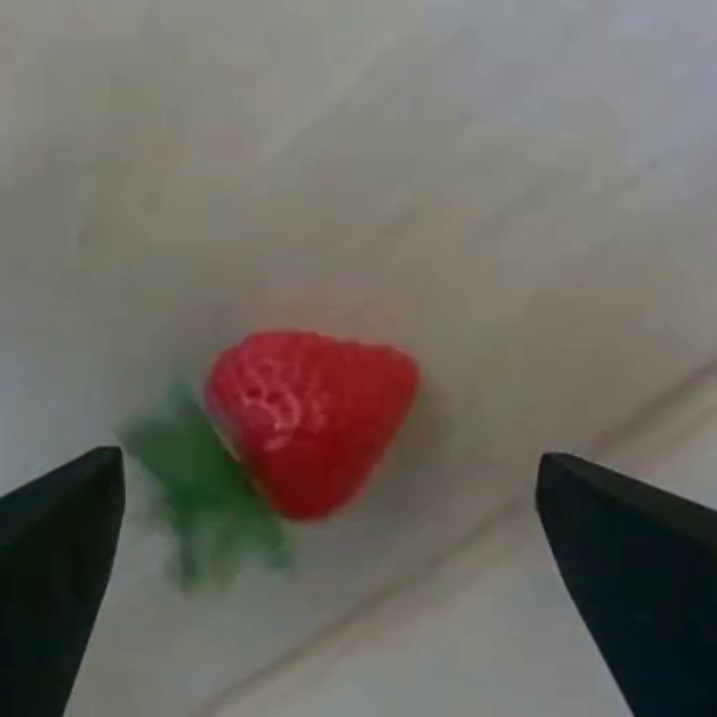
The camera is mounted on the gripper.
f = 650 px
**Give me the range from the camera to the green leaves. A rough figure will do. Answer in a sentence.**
The green leaves is at a depth of 126 mm.

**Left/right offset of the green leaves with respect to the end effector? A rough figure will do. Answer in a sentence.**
To be in line with the green leaves, the fingertips should slide 25 mm to the left.

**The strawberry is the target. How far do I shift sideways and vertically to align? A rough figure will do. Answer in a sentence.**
Depth aside, aligning with the strawberry needs a move of 5 mm to the left and 15 mm up.

